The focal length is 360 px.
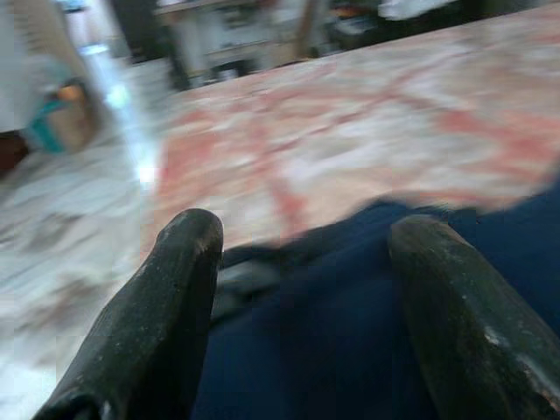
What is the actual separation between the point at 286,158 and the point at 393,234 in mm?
293

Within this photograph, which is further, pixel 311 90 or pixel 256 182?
pixel 311 90

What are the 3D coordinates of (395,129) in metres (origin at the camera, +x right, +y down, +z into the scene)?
(0.124, -0.087, 0.393)

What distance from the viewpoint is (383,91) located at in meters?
0.49

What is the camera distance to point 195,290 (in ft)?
0.23

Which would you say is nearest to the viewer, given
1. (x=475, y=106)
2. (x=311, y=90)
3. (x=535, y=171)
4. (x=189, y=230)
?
(x=189, y=230)

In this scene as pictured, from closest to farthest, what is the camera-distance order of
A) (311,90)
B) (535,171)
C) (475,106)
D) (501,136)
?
(535,171)
(501,136)
(475,106)
(311,90)

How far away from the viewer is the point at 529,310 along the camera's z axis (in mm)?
62

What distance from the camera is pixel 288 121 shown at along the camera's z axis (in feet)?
1.53

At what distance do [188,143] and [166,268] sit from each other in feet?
1.42

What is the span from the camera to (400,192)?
299 millimetres

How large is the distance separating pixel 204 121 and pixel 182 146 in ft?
0.26

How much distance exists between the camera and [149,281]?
6.5 cm

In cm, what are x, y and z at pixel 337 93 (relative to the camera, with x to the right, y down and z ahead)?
(7.7, -16.7, 51.7)

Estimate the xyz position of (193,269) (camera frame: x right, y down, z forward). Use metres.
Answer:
(-0.018, 0.012, 0.073)

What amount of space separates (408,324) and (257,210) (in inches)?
9.35

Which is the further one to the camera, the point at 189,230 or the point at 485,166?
the point at 485,166

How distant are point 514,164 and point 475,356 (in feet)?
0.99

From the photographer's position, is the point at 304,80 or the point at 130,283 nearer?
the point at 130,283

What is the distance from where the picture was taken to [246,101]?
0.57m

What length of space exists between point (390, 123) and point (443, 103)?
0.253 ft

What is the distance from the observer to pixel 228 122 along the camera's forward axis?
50.7 centimetres

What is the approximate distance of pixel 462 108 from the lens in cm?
40.8
